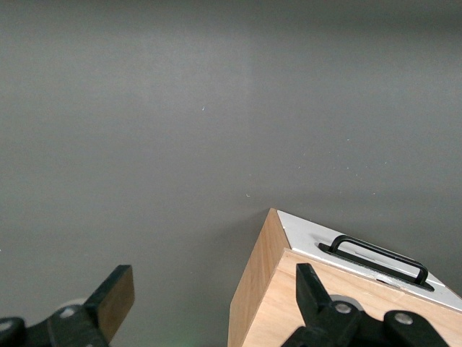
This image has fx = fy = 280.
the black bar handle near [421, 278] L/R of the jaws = right
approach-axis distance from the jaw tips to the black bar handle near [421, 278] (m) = 0.271
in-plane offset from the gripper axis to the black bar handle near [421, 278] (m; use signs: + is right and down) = 0.312, 0.126
